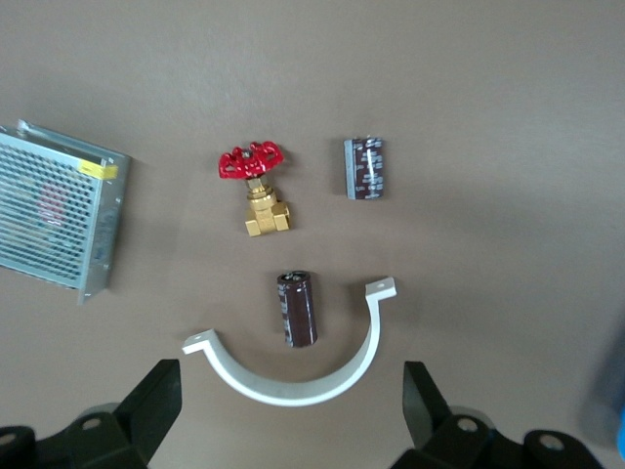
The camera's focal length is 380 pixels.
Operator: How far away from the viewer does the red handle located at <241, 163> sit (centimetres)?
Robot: 27.9 centimetres
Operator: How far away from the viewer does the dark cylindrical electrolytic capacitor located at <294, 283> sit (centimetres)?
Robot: 32.0 centimetres
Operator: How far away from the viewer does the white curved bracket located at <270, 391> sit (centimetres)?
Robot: 36.1 centimetres
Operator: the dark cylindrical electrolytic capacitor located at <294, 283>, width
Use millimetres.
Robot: 26 millimetres
